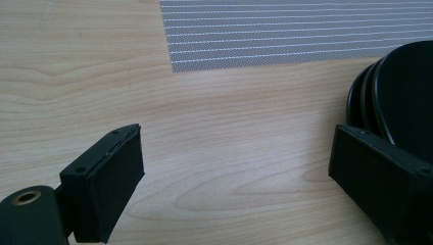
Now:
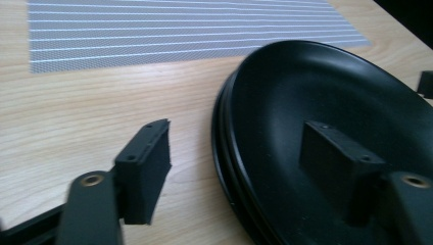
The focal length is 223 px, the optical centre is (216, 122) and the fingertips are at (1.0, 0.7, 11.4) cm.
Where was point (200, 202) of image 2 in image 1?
[334, 203]
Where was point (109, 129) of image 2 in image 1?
[241, 124]
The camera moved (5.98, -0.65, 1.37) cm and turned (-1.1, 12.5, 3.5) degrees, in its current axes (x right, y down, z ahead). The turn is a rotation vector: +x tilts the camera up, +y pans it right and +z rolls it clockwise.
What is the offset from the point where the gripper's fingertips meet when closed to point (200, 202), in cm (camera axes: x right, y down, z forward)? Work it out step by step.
Same point in image 1: (334, 203)
Lens distortion: small
Corrected for the turn = (334, 203) rotated by (1.1, -12.5, -3.5) degrees = (281, 186)
Shift in x = 281 − 200 = 81 px
Pixels from centre = 281 − 216 = 65 px
Depth = (focal length × move right − pixels from centre × move ahead) / shift = (223 × 5.98 − 65 × 1.37) / 81 = (1333.54 − 89.05) / 81 = 1244.49 / 81 = 15.4 cm
Right of the camera = (x − centre x) × depth / focal length = (200 − 216) × 15.4 / 223 = -1.1 cm
Down from the camera = (y − centre y) × depth / focal length = (202 − 122) × 15.4 / 223 = 5.5 cm
Offset = (right, down, depth) − fingertips = (-1.1, 5.5, 15.4) − (1.0, 0.7, 11.4) = (-2.1, 4.8, 4.0) cm
Between the fingers? no
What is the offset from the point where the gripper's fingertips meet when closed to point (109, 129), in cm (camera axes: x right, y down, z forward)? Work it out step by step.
Same point in image 1: (241, 124)
Lens distortion: small
Corrected for the turn = (241, 124) rotated by (1.1, -12.5, -3.5) degrees = (192, 120)
Shift in x = 192 − 109 = 83 px
Pixels from centre = 192 − 216 = -24 px
Depth = (focal length × move right − pixels from centre × move ahead) / shift = (223 × 5.98 − (-24) × 1.37) / 83 = (1333.54 − (-32.88)) / 83 = 1366.42 / 83 = 16.5 cm
Right of the camera = (x − centre x) × depth / focal length = (109 − 216) × 16.5 / 223 = -7.9 cm
Down from the camera = (y − centre y) × depth / focal length = (129 − 122) × 16.5 / 223 = 0.5 cm
Offset = (right, down, depth) − fingertips = (-7.9, 0.5, 16.5) − (1.0, 0.7, 11.4) = (-8.9, -0.2, 5.1) cm
Between the fingers? no
